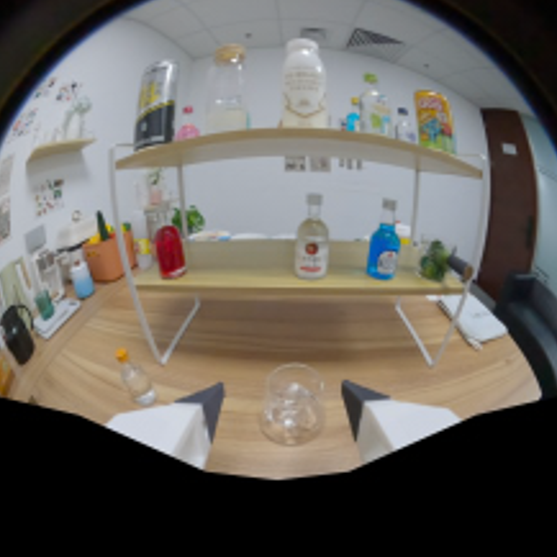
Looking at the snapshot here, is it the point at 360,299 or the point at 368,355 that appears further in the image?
the point at 360,299

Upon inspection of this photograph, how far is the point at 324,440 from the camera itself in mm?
221

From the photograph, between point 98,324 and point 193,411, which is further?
point 98,324

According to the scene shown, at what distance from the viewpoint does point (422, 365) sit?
1.031 ft

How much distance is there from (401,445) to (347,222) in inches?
83.83

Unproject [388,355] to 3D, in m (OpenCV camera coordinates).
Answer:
(0.197, 0.138, 0.350)

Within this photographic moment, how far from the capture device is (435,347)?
0.349m

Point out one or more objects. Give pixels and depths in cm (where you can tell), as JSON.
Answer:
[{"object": "tabletop", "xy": [311, 342], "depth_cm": 39.6}, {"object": "upright glass cup", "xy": [293, 404]}]

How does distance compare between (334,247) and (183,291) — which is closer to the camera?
(183,291)

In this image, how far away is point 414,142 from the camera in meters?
0.258

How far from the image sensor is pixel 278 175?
1860 millimetres

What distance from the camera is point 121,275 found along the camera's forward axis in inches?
26.47

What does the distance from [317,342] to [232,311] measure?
0.665 feet

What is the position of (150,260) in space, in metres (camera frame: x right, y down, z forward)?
(-0.469, -0.066, 0.724)

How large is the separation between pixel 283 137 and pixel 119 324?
0.516 metres

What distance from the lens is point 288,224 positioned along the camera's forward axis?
205.5 centimetres

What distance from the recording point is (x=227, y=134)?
7.13 inches

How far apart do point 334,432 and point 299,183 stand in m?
1.959
